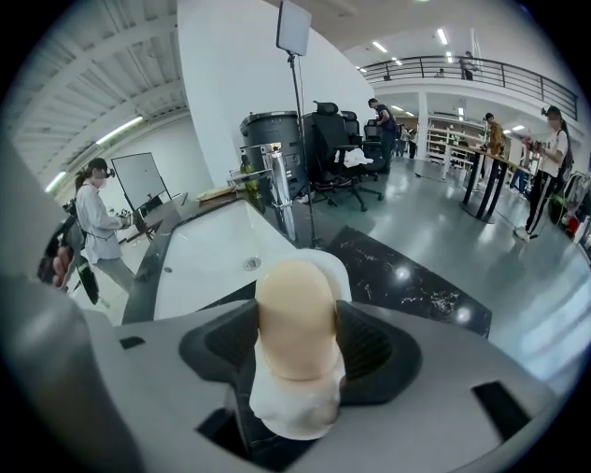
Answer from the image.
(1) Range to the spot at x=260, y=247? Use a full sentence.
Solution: From where the picture was taken, the spot at x=260, y=247 is about 20.4 inches away.
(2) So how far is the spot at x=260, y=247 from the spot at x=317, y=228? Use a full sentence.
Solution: The actual distance between the spot at x=260, y=247 and the spot at x=317, y=228 is close to 11.2 inches.
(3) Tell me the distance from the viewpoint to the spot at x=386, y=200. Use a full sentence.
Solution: From the viewpoint of this photo, the spot at x=386, y=200 is 61.4 inches away.
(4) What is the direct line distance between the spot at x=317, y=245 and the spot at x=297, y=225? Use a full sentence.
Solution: The straight-line distance between the spot at x=317, y=245 and the spot at x=297, y=225 is 3.7 inches.
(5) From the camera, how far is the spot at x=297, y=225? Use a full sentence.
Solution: In camera coordinates, the spot at x=297, y=225 has a depth of 13.2 inches.
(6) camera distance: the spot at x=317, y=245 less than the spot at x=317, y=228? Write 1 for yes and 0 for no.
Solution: 1
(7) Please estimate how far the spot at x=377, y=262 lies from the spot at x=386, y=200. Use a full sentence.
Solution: distance from the spot at x=377, y=262 to the spot at x=386, y=200 is roughly 69.3 inches
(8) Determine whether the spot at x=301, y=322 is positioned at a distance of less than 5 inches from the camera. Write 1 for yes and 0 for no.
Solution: 1
